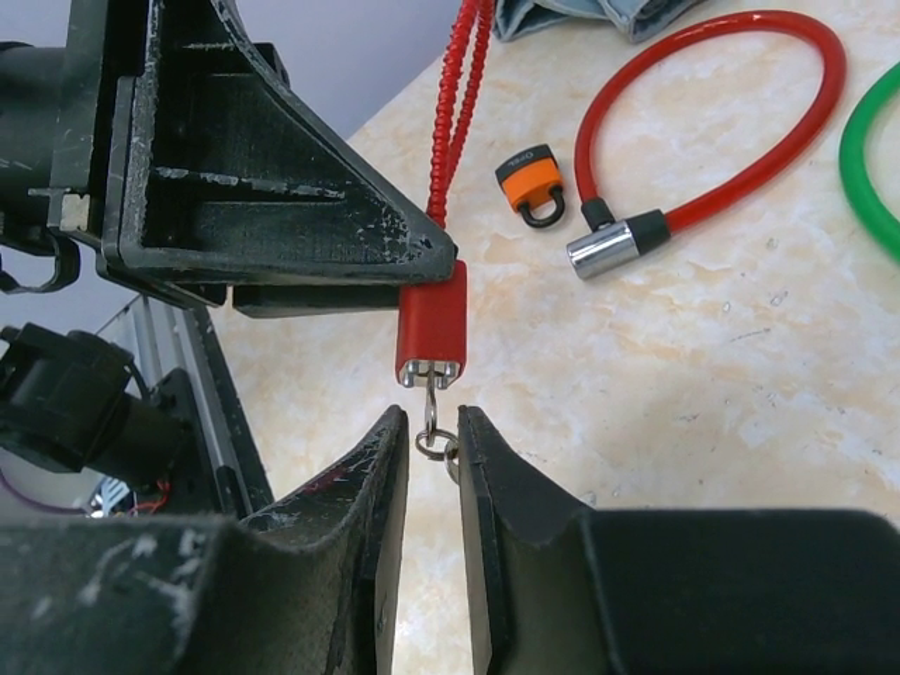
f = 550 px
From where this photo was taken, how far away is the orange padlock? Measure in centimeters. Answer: Approximately 40.8 cm.
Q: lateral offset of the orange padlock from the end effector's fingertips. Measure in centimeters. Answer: Right by 6.4 cm.
